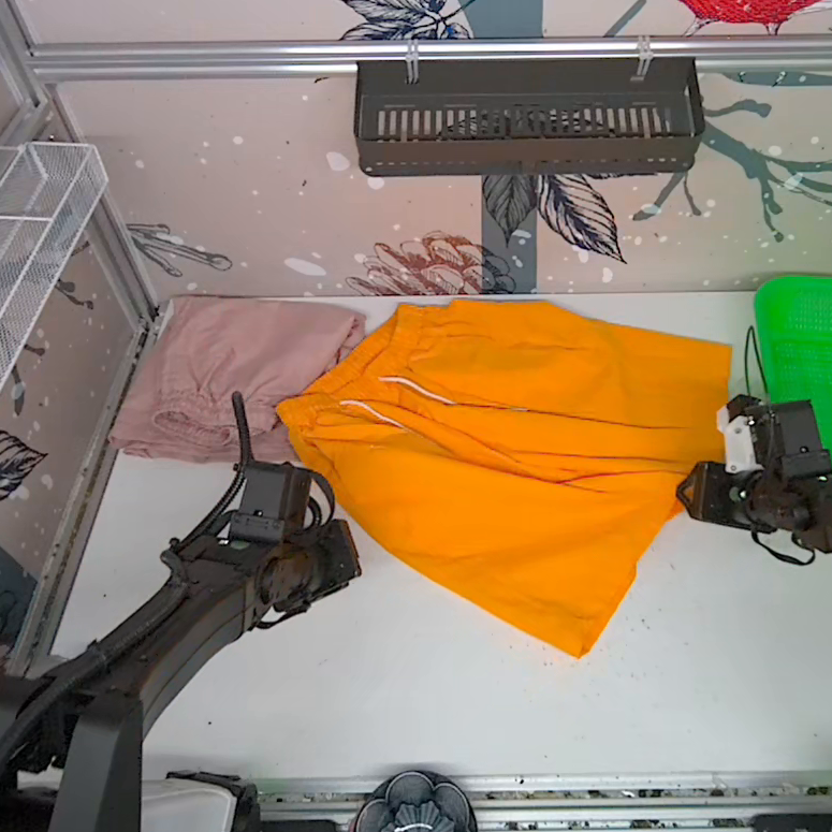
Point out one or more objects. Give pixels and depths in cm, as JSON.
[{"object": "black hanging wire basket", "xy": [453, 117], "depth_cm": 107.6}, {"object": "horizontal aluminium frame bar", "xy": [378, 58], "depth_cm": 91.6}]
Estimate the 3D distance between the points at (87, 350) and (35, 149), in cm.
31.7
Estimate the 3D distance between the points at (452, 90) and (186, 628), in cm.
67.3
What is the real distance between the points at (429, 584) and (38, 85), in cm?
76.7
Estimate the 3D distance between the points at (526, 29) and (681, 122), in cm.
22.2
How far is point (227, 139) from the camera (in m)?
1.058
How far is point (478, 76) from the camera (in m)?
0.944
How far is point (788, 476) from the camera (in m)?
0.747
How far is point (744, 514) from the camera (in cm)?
81.5
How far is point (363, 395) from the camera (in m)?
1.087
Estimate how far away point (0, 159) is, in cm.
88.9
